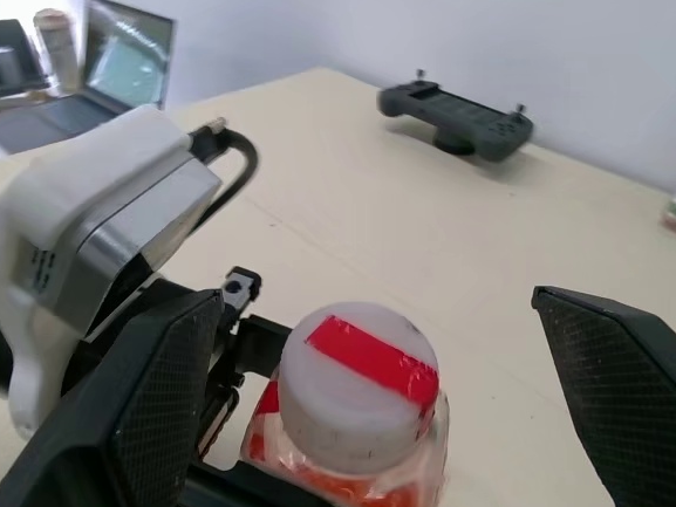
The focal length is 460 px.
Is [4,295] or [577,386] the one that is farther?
[4,295]

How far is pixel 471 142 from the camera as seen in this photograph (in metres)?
0.564

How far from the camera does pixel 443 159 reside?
23.79 inches

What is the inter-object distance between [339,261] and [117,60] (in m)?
0.828

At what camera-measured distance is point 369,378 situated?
0.345ft

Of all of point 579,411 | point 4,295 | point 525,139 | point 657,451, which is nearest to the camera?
point 657,451

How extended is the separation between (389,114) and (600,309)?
0.600m

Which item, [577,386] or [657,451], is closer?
[657,451]

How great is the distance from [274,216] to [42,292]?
377 mm

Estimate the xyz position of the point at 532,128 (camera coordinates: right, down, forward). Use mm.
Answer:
(236, -152, 560)

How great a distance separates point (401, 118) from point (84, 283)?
65.4 centimetres

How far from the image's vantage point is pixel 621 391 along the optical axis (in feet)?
0.238

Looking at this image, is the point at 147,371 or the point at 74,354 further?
the point at 74,354

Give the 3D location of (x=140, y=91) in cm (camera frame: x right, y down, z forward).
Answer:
(-41.0, -33.5, 95.1)

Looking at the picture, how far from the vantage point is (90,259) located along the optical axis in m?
0.099

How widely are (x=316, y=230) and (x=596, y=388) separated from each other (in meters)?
0.395

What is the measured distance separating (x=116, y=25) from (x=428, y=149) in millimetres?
759

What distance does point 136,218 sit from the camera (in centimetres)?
10.4

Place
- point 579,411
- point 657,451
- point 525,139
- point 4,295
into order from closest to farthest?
point 657,451, point 579,411, point 4,295, point 525,139

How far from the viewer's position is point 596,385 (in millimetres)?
80

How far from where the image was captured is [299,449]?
109 mm

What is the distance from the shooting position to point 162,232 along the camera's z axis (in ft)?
0.354

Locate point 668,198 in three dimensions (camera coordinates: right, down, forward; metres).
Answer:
(0.395, -0.066, 0.550)
